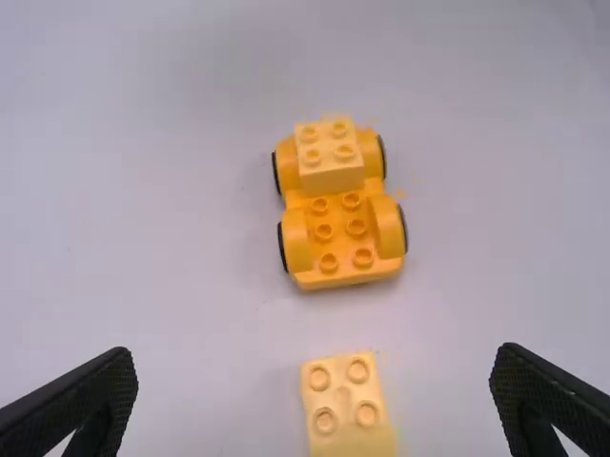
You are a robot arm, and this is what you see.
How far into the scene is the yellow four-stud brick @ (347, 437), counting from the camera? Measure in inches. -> about 5.4 in
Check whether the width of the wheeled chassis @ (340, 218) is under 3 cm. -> no
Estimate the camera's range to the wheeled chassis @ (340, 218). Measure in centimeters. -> about 18.2 cm
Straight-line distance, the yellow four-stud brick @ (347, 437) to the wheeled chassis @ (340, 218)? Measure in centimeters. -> about 9.4 cm
